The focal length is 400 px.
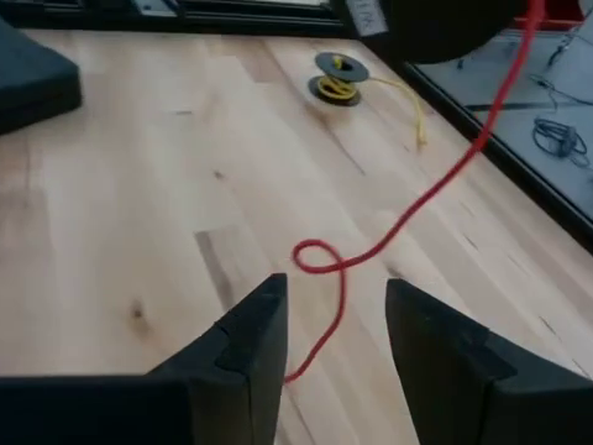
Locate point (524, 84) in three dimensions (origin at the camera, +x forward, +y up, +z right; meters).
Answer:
(2.857, 0.997, 1.649)

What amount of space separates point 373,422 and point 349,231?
15.0 centimetres

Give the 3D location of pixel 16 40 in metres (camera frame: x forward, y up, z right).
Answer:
(0.350, 0.159, -0.244)

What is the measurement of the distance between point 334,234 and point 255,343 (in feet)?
0.86

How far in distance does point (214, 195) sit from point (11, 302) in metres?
0.15

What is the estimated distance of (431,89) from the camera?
1.745 feet

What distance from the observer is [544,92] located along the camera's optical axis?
111.47 inches

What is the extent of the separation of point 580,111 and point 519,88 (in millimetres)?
448

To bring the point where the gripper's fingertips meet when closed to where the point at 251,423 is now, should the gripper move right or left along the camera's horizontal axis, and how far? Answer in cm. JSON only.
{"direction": "left", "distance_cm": 1.9}

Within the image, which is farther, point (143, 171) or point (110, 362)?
point (143, 171)

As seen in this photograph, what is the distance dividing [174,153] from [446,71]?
2.76 meters

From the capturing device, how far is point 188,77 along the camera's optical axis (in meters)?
0.44

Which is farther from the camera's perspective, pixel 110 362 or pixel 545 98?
pixel 545 98

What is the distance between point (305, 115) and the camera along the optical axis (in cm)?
44.3

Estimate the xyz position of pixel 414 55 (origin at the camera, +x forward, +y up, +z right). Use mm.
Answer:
(121, 51, 36)

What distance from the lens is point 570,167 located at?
214.4 cm

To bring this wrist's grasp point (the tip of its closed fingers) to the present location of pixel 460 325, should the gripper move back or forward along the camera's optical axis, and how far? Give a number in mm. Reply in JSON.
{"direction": "back", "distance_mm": 32}

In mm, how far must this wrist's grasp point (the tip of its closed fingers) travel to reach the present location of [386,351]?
175

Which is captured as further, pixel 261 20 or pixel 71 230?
pixel 261 20

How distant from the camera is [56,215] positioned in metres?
0.28

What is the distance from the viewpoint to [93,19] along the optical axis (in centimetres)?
45.7

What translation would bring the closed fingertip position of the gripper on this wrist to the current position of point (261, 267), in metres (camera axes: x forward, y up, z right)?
(0.180, -0.013, -0.037)

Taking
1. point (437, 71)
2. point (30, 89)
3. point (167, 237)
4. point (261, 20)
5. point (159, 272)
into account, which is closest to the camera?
point (159, 272)

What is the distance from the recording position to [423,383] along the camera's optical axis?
8.1 cm

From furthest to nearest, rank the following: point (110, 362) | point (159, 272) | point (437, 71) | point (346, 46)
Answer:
1. point (437, 71)
2. point (346, 46)
3. point (159, 272)
4. point (110, 362)

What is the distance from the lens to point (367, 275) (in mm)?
306

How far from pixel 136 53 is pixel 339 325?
37.8 cm
